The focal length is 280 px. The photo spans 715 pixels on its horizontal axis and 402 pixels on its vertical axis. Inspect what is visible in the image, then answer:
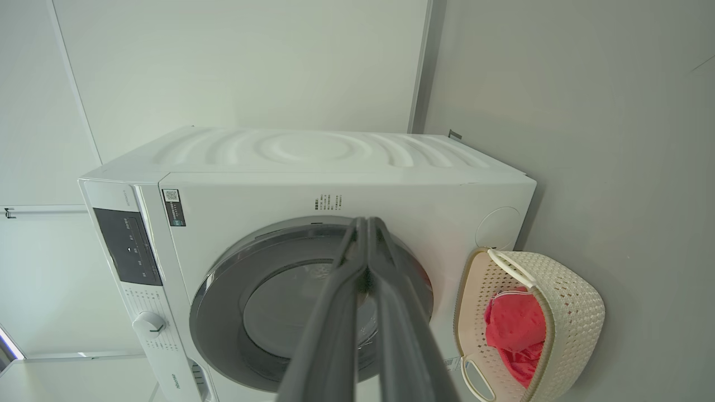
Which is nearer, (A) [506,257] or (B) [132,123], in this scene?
(A) [506,257]

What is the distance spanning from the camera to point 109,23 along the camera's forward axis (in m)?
0.70

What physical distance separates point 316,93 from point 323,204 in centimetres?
57.5

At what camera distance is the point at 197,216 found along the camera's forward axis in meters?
0.36

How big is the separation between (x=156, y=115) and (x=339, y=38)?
0.59 m

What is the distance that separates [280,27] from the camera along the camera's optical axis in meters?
0.77

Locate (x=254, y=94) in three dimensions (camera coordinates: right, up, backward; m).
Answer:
(-0.300, 0.312, -0.811)

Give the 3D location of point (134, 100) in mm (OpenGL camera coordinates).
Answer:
(-641, 287, -776)

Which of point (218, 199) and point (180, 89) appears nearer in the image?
point (218, 199)

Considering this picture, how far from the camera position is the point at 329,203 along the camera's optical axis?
374 mm

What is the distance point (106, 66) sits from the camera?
0.73 m

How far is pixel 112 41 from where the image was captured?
0.71 m

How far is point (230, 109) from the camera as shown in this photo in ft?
2.69

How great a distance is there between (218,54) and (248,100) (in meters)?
0.14

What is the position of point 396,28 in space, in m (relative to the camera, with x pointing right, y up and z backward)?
(0.123, 0.514, -0.812)

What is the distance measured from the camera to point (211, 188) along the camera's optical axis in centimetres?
34.7

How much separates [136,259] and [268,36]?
673 millimetres

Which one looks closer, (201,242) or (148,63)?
(201,242)

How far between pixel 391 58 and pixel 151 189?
2.459ft

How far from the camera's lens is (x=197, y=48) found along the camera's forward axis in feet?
2.45

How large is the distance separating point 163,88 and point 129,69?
0.10m
